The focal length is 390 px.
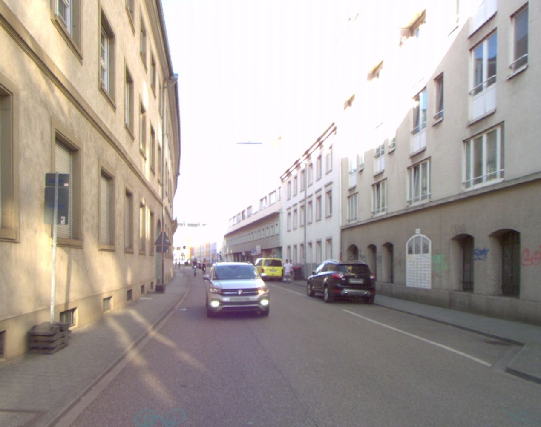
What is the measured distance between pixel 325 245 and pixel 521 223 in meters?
16.5

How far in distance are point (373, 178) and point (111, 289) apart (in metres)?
13.5

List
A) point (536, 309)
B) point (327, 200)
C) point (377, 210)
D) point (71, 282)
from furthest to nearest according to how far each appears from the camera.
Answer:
point (327, 200) > point (377, 210) > point (536, 309) > point (71, 282)

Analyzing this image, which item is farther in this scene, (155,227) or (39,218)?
(155,227)

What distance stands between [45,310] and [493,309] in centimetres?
1113

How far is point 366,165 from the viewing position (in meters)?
20.5

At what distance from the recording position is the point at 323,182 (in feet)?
90.9

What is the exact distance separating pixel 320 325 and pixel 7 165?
26.8 ft

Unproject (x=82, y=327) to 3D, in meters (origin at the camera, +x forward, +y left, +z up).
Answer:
(8.01, 4.28, -2.55)

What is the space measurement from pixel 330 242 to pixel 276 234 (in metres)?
14.6

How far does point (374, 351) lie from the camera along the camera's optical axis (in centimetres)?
755

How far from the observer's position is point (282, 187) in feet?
131

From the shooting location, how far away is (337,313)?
517 inches

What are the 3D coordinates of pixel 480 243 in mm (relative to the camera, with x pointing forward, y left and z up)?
(11977, -5791, -943)

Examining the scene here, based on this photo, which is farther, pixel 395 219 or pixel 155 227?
pixel 155 227

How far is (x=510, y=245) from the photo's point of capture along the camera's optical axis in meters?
11.4

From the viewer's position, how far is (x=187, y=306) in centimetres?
1404

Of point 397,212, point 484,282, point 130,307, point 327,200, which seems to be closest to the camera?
point 484,282

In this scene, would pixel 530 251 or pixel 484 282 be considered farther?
pixel 484 282

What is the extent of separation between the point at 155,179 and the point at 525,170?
50.7ft

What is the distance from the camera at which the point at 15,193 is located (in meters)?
5.53

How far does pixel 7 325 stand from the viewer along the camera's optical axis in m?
5.07

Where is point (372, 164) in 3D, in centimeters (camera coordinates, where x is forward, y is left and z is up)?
(1982, -463, 217)
